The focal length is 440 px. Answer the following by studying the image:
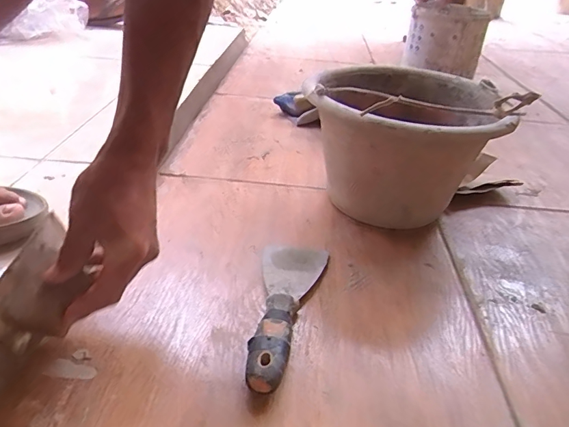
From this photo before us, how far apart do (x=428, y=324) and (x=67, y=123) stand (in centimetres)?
103.1

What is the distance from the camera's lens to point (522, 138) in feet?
2.753

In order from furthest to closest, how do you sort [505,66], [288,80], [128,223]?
[505,66]
[288,80]
[128,223]

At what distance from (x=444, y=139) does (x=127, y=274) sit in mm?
322

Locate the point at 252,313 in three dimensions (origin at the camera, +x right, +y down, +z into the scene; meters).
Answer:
(-0.030, 0.096, 0.419)

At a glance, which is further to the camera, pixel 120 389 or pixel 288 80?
pixel 288 80

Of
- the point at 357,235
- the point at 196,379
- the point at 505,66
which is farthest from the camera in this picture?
the point at 505,66

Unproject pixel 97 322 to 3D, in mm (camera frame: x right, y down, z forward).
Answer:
(-169, 99, 396)

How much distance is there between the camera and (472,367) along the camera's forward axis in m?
0.383

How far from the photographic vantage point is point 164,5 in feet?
1.053

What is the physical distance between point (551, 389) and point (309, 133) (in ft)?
1.790

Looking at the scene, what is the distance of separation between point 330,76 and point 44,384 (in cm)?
48.8

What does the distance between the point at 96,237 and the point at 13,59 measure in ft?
3.233

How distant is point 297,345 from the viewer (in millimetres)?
392

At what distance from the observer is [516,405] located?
354mm

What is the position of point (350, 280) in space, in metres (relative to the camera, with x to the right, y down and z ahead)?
(0.072, 0.072, 0.475)

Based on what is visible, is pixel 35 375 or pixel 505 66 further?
pixel 505 66

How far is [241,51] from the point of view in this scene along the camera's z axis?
1.245 metres

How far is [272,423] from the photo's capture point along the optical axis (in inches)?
12.92

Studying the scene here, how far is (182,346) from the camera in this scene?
1.253 feet

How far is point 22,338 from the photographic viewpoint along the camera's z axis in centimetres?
34.7

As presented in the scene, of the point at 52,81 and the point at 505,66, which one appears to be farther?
the point at 505,66

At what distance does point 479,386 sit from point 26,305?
36.7 cm
